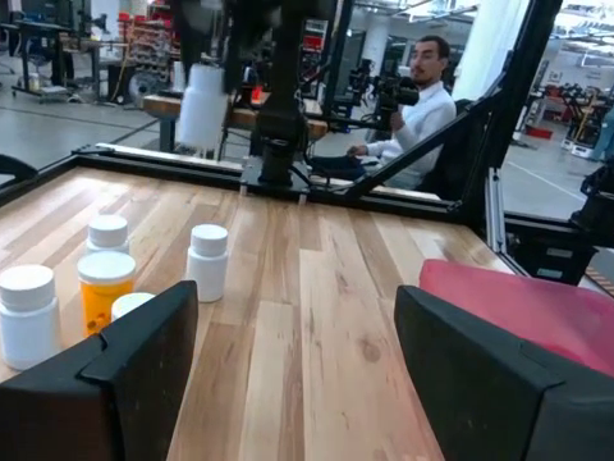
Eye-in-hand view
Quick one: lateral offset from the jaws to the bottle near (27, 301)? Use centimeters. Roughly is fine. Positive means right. -18
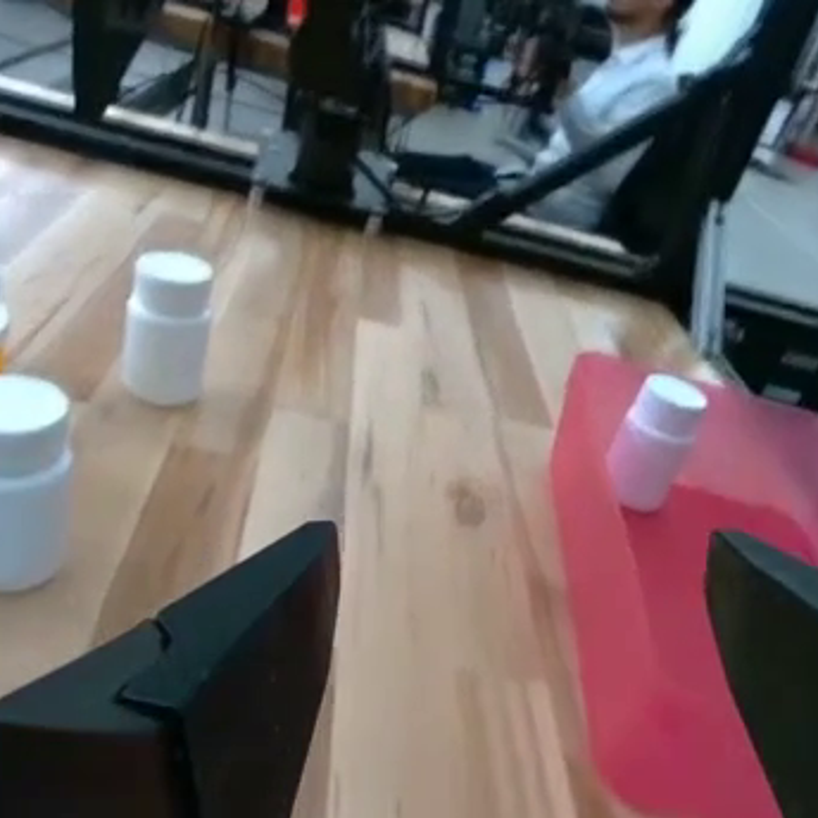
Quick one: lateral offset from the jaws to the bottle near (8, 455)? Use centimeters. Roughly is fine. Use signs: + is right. -16
